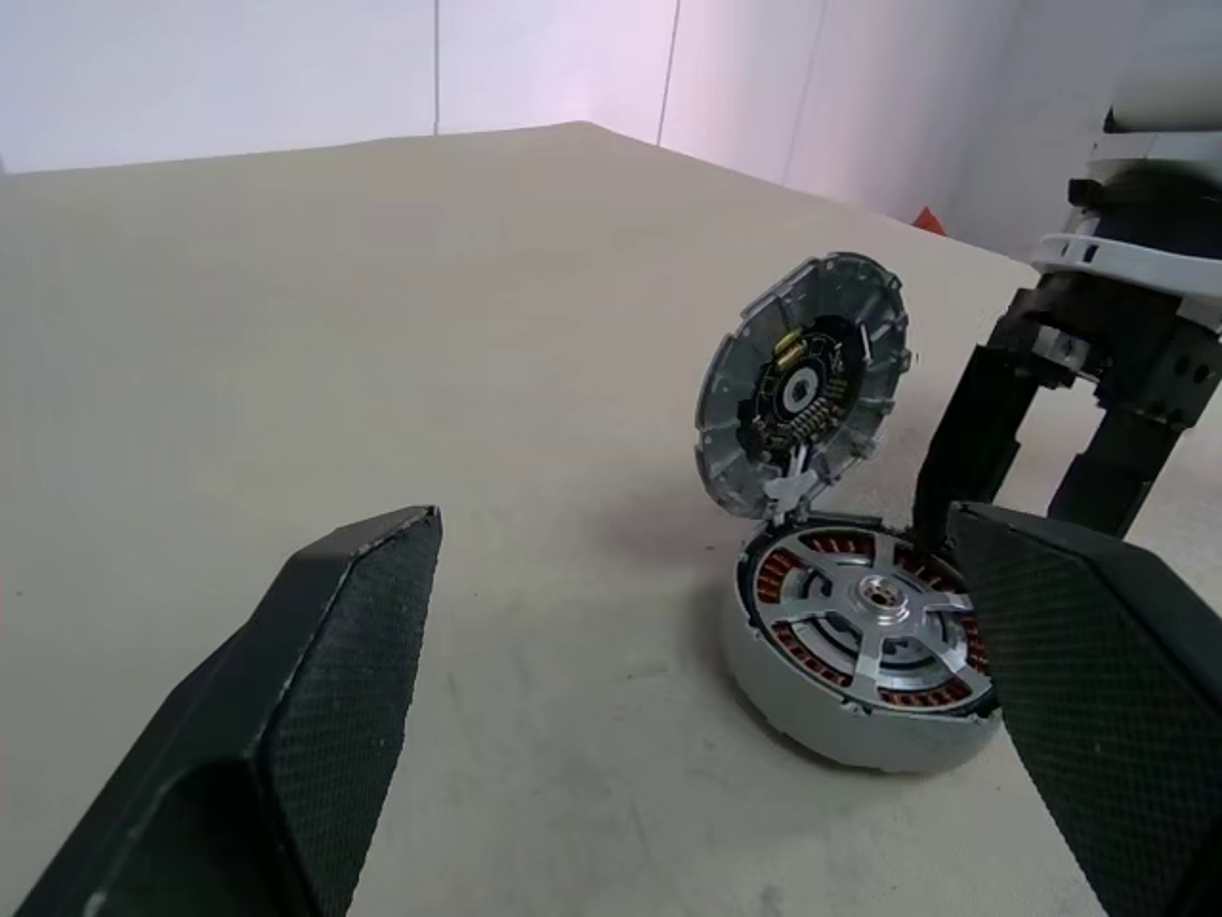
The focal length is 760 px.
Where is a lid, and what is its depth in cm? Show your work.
Pixel: (799, 386)
Opposite edges: (747, 517), (855, 254)
Span in pixels = √((855 - 747)² + (517 - 254)²) = 284 px
Physical span ≈ 8.9 cm
Depth = focal length · physical span / span in pixels = 760 · 8.9 / 284 = 23.8 cm
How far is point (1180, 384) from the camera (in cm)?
21.5
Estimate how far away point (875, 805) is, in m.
0.217
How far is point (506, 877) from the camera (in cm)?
18.7
